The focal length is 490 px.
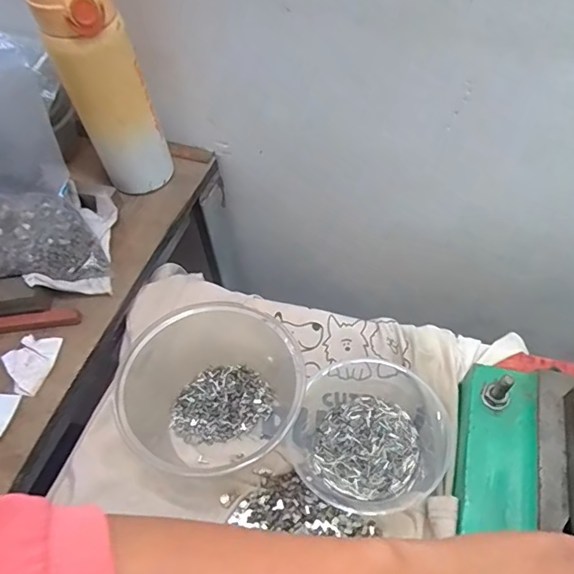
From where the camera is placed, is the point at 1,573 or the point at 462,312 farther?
the point at 462,312

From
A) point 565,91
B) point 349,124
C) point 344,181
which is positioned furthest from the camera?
point 344,181

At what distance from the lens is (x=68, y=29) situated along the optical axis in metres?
0.40

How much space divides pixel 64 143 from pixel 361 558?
0.54m

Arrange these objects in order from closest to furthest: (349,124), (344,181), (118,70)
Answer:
1. (118,70)
2. (349,124)
3. (344,181)

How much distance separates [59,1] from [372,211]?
38.5cm

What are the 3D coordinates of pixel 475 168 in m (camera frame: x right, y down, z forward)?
(0.189, -0.118, 0.480)

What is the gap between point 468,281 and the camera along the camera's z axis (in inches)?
23.91

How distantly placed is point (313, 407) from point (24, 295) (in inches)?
10.96

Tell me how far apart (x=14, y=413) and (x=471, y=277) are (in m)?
0.51

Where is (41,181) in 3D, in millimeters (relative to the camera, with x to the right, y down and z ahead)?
(-227, -98, 463)

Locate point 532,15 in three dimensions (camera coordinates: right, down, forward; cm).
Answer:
(17.4, -19.3, 34.2)

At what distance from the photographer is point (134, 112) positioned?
0.48m

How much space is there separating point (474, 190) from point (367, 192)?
0.439ft

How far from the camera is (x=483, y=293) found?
0.62 m

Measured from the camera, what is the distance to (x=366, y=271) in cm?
67.6

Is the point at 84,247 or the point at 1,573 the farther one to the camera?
the point at 84,247

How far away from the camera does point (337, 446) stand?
0.40m

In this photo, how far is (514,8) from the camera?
0.34 metres

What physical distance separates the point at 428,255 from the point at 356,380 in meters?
0.23

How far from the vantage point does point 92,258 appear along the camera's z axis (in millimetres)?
477

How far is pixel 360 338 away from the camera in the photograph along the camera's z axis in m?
0.47
